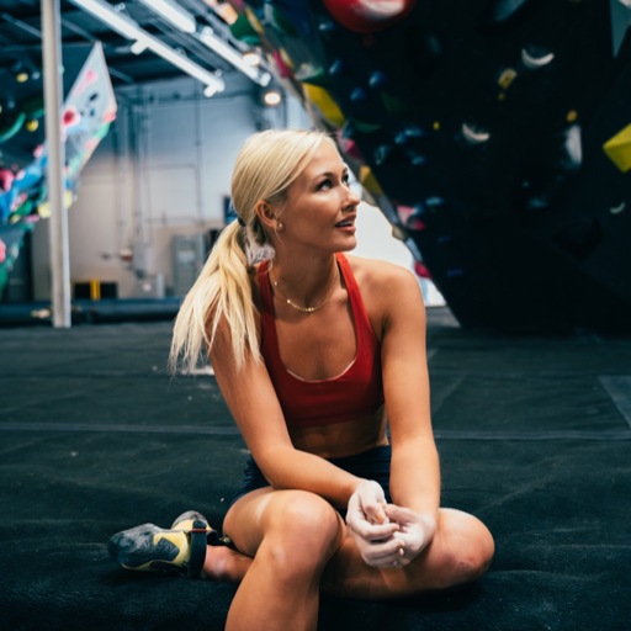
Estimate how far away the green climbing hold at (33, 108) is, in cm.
675.8
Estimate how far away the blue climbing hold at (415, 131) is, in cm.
392.0
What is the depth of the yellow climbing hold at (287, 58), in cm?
408.4
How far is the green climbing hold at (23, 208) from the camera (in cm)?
726.2
